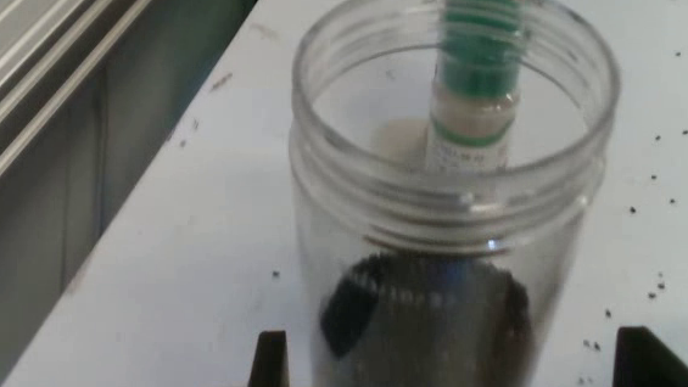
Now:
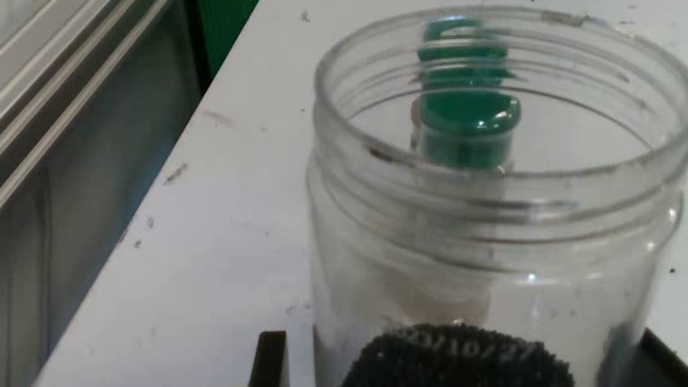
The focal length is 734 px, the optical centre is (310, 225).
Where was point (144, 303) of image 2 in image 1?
[185, 197]
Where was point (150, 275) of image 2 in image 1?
[192, 173]
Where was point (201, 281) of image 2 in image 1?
[236, 182]
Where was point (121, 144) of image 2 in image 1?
[175, 48]
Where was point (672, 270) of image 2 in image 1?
[669, 205]
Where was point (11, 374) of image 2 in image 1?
[66, 256]
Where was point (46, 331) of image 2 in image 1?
[99, 220]
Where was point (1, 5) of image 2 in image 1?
out of view
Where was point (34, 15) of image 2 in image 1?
out of view
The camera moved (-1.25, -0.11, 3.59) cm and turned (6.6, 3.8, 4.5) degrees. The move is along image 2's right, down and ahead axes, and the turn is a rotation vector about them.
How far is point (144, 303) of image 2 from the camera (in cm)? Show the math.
Match in image 1: (185, 197)
Lens distortion: small
With the camera's turn undone = (185, 197) rotated by (-6.6, -3.8, -4.5) degrees = (135, 294)
Disparity in x = 135 - 144 = -9 px, too small to triangulate
Depth by eye ≈ 33.6 cm
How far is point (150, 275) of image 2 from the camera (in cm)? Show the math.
Match in image 1: (192, 173)
Lens distortion: small
With the camera's turn undone = (192, 173) rotated by (-6.6, -3.8, -4.5) degrees = (141, 269)
Disparity in x = 141 - 150 = -9 px, too small to triangulate
Depth by eye ≈ 34.8 cm
